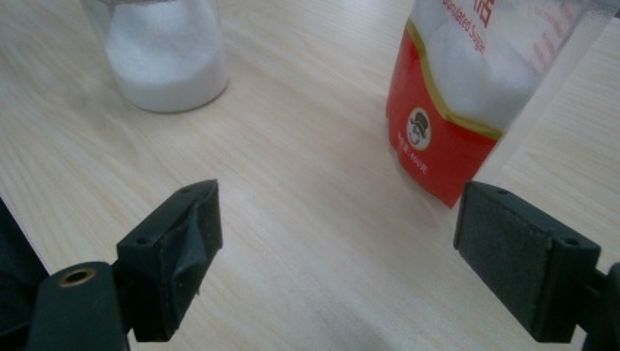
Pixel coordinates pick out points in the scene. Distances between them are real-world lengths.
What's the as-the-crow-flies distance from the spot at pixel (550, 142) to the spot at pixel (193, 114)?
I get 0.262 m.
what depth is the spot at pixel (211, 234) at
About 0.088 m from the camera.
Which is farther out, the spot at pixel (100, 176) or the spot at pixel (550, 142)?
The spot at pixel (550, 142) is the farther one.
